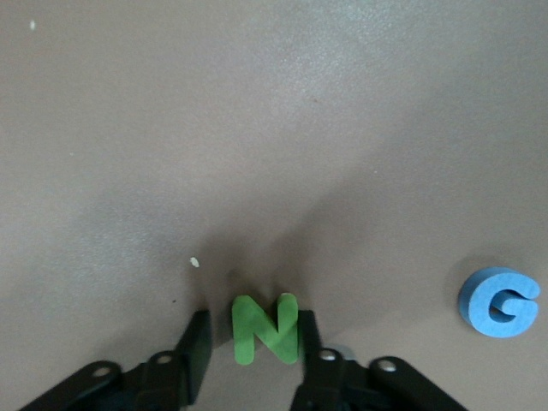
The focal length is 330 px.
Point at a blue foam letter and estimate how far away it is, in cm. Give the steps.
Position in the image: (495, 304)
Endpoints: (484, 333), (513, 270)
Size in pixels = √((513 - 484)² + (333 - 270)²) = 69 px
Physical size ≈ 3.1 cm
Depth = focal length × physical size / size in pixels = 330 × 3.1 / 69 = 14.8 cm
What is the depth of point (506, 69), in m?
0.135
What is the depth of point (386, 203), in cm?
14.5
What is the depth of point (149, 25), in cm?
13.3
